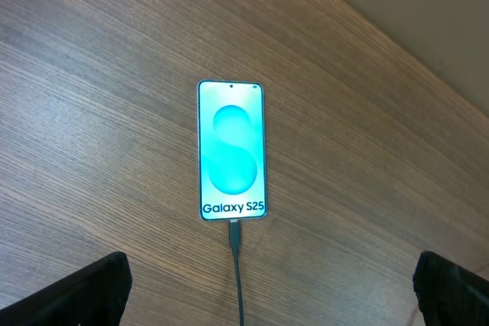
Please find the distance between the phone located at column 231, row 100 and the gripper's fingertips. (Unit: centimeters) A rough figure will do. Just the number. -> 25
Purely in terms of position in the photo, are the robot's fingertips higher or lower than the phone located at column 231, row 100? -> lower
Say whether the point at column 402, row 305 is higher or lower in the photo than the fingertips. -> lower
